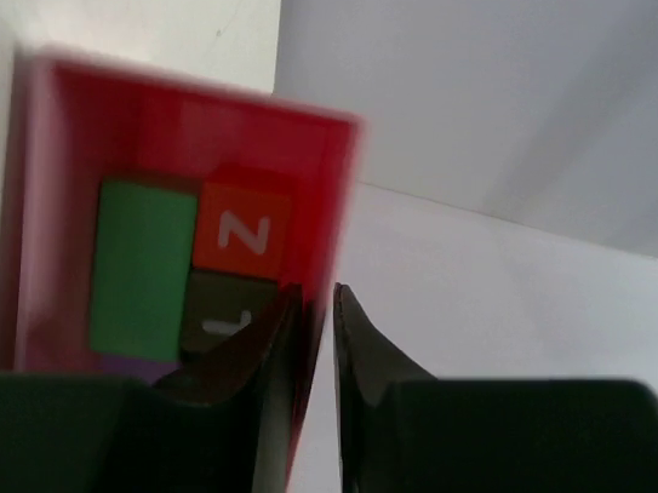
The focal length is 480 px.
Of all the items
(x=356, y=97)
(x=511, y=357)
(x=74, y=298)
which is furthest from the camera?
(x=511, y=357)

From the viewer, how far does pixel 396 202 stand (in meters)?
0.690

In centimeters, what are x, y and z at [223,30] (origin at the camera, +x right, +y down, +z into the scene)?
(-5.9, -12.0, 26.2)

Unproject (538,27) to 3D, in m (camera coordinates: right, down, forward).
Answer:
(0.197, -0.206, 0.437)

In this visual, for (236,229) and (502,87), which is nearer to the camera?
(236,229)

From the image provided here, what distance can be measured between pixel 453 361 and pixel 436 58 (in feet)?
1.182

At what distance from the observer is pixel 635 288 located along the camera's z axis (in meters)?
0.684

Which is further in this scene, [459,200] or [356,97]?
[459,200]

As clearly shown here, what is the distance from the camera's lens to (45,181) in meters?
0.113

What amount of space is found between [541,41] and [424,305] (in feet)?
1.102

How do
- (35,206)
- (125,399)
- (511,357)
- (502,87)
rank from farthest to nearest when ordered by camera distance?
1. (511,357)
2. (502,87)
3. (35,206)
4. (125,399)

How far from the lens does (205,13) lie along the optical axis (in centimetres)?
22.3

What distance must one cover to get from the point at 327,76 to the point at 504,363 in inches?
16.44

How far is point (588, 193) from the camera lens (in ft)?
2.014

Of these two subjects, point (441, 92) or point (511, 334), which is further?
point (511, 334)

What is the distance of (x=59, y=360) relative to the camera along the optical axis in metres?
0.136

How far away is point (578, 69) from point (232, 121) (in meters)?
0.443

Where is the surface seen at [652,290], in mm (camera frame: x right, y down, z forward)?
(478, 64, 687)

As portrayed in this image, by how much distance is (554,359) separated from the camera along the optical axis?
0.619m

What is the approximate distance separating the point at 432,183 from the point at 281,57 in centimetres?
27.0

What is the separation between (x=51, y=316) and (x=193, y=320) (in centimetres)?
3.8

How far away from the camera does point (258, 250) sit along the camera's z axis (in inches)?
5.64

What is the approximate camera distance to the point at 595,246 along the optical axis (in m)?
0.711
